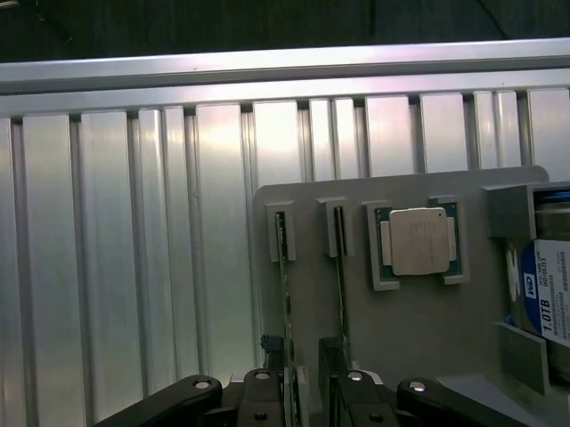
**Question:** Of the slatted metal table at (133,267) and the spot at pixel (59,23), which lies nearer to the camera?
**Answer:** The slatted metal table at (133,267) is closer to the camera.

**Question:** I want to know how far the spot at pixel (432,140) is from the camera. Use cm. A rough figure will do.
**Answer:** Roughly 25 cm.

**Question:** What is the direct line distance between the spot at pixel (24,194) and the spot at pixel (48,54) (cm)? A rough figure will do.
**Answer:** Approximately 110 cm.

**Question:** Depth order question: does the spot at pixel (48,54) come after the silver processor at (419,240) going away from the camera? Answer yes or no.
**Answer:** Yes

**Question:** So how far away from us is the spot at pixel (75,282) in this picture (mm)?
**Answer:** About 239 mm from the camera.

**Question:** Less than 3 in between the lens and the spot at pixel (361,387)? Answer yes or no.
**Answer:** No

